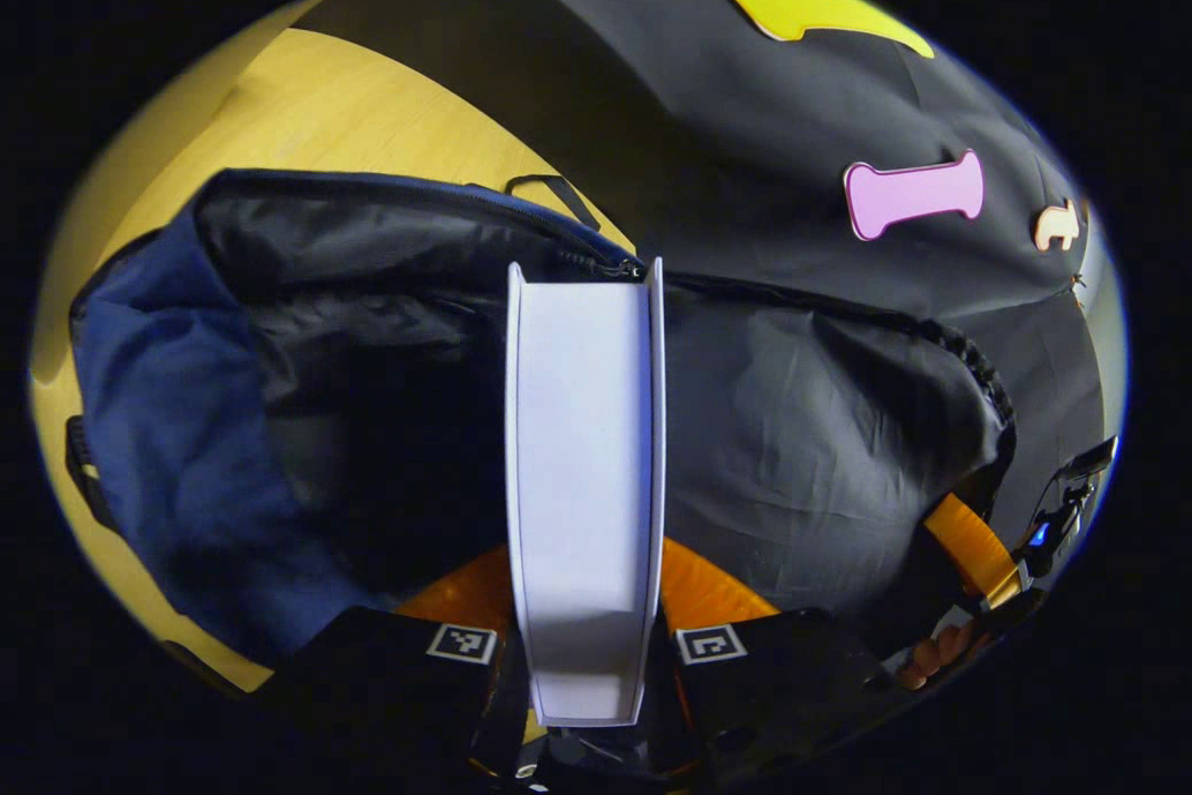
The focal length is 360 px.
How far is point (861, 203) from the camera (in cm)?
33.6
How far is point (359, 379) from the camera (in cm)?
16.5
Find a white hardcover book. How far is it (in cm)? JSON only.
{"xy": [586, 472], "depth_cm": 9.2}
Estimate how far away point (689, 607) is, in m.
0.081
